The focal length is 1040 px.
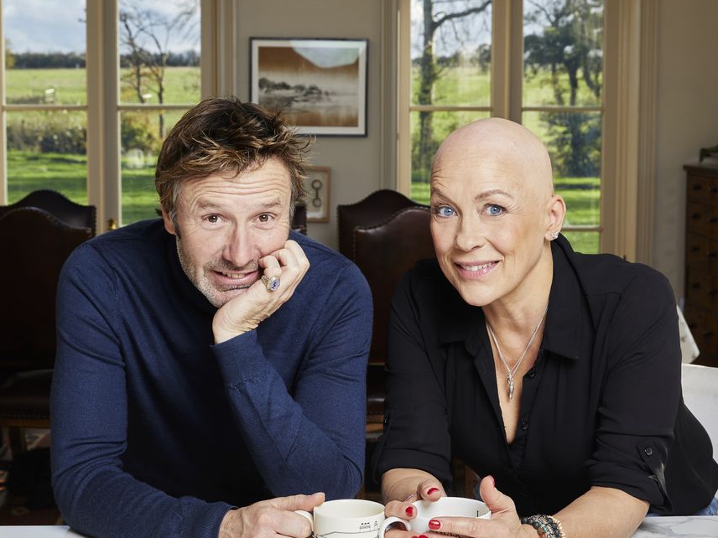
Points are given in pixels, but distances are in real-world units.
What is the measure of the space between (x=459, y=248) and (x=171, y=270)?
49cm

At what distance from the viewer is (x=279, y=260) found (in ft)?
5.30

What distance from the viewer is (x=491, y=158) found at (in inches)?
61.6

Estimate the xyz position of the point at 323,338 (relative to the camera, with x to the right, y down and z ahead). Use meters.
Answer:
(-0.06, 0.11, 1.70)

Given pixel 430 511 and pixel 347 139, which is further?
pixel 347 139

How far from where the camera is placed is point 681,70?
5948 mm

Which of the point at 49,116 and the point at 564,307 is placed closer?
the point at 564,307

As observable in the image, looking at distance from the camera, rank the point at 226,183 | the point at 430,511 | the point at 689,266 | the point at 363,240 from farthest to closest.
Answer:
the point at 689,266 > the point at 363,240 > the point at 226,183 > the point at 430,511

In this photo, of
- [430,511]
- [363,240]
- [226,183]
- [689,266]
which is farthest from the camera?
[689,266]

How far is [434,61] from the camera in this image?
20.1 ft

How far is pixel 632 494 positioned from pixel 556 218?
45cm

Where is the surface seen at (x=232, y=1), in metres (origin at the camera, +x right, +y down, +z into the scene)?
(-0.71, -1.50, 5.82)

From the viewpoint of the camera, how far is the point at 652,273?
1.73 metres

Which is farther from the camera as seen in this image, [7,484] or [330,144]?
[330,144]

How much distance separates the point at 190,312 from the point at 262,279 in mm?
200

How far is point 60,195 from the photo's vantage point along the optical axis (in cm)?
523

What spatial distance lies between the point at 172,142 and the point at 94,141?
15.3ft

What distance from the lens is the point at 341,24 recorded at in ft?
19.2

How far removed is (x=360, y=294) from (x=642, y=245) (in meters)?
4.56

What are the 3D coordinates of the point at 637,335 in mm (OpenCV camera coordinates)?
(436, 104, 1640)

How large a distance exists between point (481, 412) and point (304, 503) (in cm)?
48

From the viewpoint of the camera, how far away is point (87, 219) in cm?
511

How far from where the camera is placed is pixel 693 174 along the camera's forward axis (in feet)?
18.8
